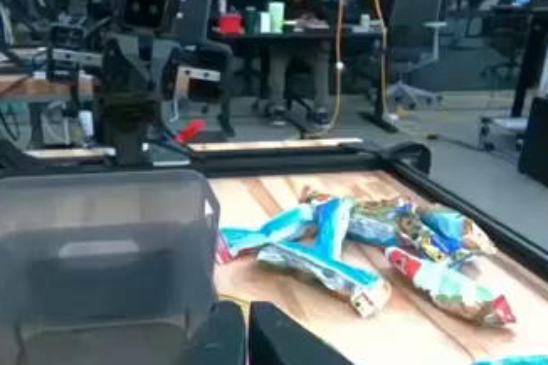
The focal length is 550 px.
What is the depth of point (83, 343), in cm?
40.0
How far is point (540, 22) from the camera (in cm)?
389.4
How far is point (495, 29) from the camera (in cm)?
480.6
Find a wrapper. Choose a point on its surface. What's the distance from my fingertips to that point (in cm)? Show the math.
Where the fingertips would meet: at (256, 330), depth ≈ 10.9 cm
Wrapper: at (454, 291), depth ≈ 43.3 cm
Forward = object depth − fingertip depth = 43.3 − 10.9 = 32.4 cm
Right of the fingertips ≈ 18.9 cm
Down from the fingertips ≈ 2.5 cm
Total distance = √(forward² + right² + down²) = √(32.4² + 18.9² + 2.5²) = 37.6 cm
